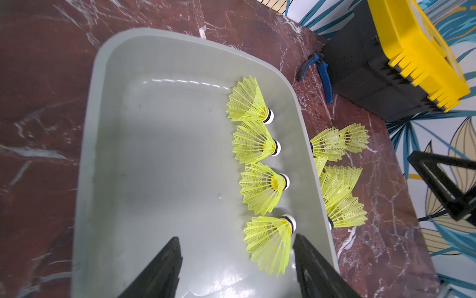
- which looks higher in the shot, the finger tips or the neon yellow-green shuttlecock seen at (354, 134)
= the neon yellow-green shuttlecock seen at (354, 134)
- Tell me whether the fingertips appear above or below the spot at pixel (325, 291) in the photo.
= above
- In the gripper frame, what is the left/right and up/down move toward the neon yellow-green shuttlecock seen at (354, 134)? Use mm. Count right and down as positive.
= (257, 52)
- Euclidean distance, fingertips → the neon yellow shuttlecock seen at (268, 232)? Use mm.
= 146
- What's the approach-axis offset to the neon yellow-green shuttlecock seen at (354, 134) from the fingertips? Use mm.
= 276
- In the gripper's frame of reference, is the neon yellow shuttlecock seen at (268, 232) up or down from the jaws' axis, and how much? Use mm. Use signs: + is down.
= 107
